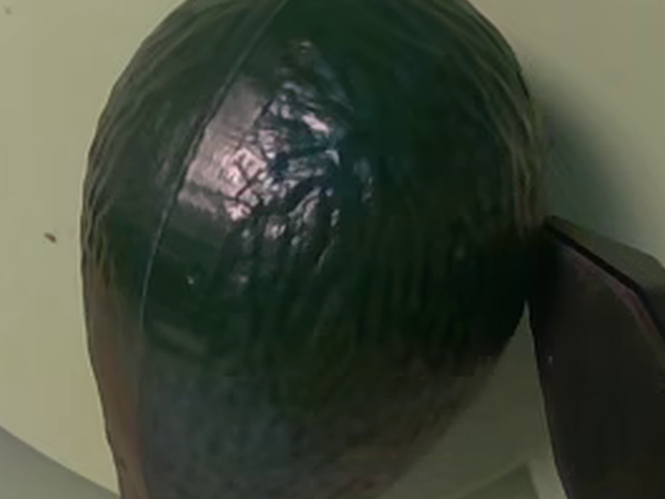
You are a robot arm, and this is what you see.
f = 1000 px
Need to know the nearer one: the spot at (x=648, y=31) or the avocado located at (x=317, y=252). The avocado located at (x=317, y=252) is the nearer one.
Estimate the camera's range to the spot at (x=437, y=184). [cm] I'd say 10.3 cm.
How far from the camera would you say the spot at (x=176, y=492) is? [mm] 113 mm from the camera.
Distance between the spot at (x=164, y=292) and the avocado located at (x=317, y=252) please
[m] Roughly 0.017 m in a straight line.
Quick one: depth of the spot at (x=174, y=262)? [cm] Around 10.1 cm.
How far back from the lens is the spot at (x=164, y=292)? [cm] It's about 10.2 cm away.
